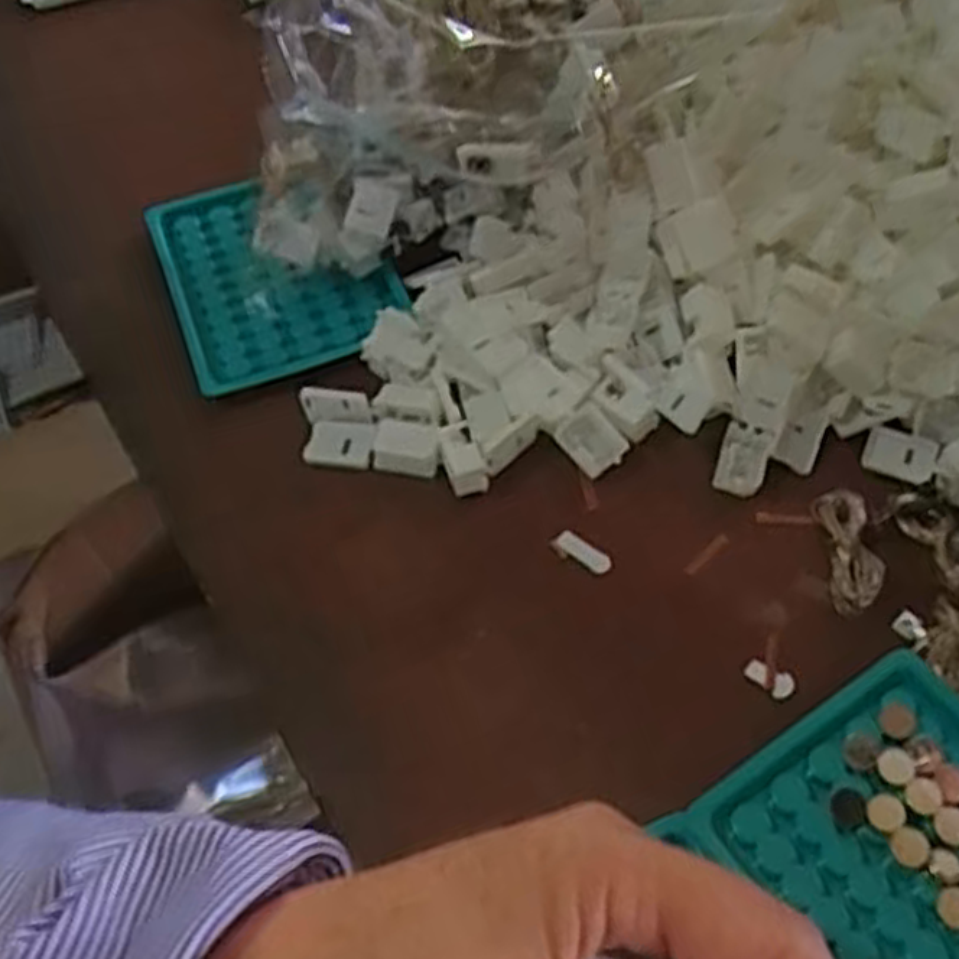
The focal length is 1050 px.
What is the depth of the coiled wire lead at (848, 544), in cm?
39.2
